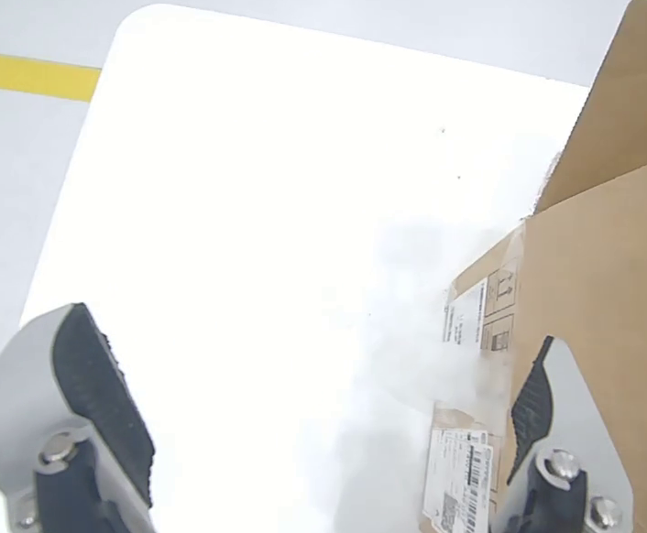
The distance between the camera and the spot at x=575, y=236 comes out to 23.3 centimetres.
From where the picture was taken, the spot at x=308, y=344 is about 41.0 centimetres away.
Relative to the camera, the spot at x=616, y=289 sits at a depth of 19.8 centimetres.
